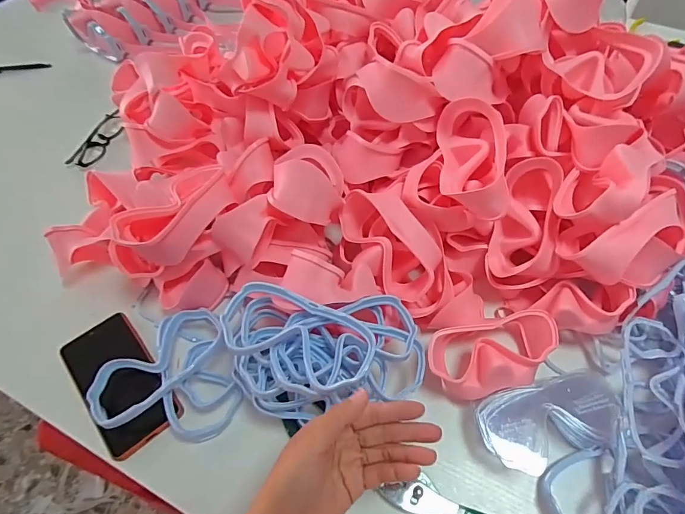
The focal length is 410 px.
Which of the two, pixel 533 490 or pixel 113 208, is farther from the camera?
pixel 113 208

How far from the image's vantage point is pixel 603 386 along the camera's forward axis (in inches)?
15.82

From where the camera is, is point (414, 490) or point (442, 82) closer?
point (414, 490)

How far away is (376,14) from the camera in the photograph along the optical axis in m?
0.546

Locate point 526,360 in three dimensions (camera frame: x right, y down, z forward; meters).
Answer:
(0.197, 0.111, 0.421)

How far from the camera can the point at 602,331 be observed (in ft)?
1.435

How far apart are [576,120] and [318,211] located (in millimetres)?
320

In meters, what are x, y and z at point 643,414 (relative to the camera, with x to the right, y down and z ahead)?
(0.334, 0.175, 0.423)

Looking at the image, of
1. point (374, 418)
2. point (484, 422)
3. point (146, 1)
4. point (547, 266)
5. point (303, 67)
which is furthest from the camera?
point (146, 1)

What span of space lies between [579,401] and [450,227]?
233 mm

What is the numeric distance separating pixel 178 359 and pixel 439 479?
0.329 meters

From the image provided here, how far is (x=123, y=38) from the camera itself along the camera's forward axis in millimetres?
851

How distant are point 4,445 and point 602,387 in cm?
158.2

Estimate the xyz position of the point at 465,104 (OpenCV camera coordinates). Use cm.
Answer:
(14.2, -17.4, 45.6)

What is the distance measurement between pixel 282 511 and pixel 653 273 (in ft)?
1.397

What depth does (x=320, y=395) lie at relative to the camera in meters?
0.375

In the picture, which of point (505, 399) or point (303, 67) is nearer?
point (505, 399)

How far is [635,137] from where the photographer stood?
15.93 inches

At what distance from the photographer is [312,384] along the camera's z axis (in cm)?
37.4

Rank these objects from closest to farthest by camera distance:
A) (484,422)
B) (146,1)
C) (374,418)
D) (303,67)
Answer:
(374,418) → (484,422) → (303,67) → (146,1)

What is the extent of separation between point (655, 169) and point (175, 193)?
0.575 meters

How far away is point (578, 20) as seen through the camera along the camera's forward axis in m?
0.425

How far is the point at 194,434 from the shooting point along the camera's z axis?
451mm
